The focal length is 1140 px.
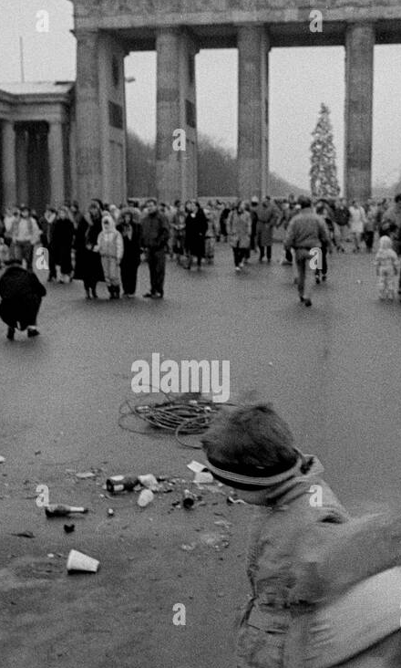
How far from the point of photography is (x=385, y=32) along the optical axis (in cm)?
6777

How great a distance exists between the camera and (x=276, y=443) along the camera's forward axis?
11.1 feet

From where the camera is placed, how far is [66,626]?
202 inches

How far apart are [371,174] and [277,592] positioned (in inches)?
2382

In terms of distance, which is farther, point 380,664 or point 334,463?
point 334,463

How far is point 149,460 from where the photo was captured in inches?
330

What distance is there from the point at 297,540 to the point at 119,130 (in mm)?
68508

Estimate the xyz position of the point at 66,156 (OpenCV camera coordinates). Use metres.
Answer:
(-8.43, -11.14, 73.04)

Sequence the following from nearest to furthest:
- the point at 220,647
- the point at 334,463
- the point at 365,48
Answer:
1. the point at 220,647
2. the point at 334,463
3. the point at 365,48

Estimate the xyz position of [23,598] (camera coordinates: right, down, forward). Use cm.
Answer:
(-87, 129, 551)

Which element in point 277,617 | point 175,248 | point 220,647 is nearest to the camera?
point 277,617

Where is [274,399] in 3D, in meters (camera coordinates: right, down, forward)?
(0.68, 0.60, 10.46)

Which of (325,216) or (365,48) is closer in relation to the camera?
(325,216)

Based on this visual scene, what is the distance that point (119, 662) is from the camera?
4.70 metres

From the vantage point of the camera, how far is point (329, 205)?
45.3m

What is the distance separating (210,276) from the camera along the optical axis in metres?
28.7

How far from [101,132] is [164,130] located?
4.39 meters

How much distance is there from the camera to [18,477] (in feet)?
25.9

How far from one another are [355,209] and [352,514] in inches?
1621

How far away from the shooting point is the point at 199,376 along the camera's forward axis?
1208 centimetres

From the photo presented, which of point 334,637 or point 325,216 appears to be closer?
point 334,637

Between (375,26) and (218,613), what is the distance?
62366 millimetres

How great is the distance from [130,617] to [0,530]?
166 centimetres
